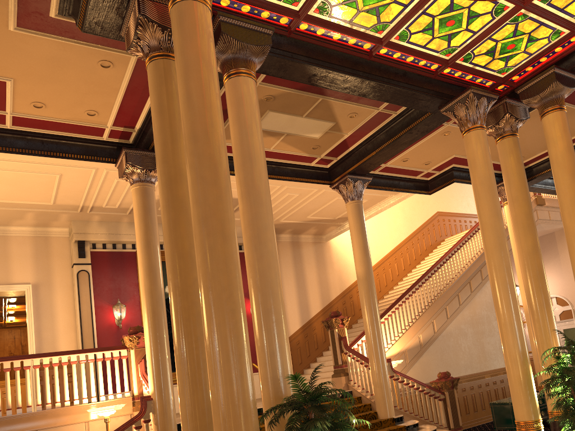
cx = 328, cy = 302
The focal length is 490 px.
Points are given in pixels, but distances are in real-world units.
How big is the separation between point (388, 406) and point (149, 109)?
666cm

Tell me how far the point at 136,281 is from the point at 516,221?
353 inches

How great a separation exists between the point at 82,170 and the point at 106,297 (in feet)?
12.1

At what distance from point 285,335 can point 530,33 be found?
542 centimetres

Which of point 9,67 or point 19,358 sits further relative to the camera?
point 19,358

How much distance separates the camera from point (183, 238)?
4.57 metres

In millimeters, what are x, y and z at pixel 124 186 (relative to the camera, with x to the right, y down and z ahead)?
(-4107, -2360, 9894)

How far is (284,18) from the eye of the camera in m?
5.72

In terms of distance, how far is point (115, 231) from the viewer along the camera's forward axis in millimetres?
11773

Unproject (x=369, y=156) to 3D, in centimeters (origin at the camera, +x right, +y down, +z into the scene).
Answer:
(79, -279, 936)

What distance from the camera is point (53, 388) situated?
11.0 meters

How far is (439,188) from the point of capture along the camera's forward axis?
11.8 m

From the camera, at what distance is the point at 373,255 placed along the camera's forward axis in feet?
55.7

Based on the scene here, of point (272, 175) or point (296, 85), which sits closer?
point (296, 85)

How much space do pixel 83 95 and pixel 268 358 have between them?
467 centimetres

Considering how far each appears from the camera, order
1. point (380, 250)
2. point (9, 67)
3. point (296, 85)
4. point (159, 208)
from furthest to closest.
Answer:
point (380, 250) > point (159, 208) > point (296, 85) > point (9, 67)

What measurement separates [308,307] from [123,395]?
19.3 ft

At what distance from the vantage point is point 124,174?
25.3ft

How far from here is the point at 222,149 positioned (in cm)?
405

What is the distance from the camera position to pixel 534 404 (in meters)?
6.94

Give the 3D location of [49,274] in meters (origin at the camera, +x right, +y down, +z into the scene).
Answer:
(-6.47, -0.65, 11.40)

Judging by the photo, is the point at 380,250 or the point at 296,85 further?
the point at 380,250

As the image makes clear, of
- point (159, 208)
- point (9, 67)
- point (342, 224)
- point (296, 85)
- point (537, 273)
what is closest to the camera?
point (9, 67)
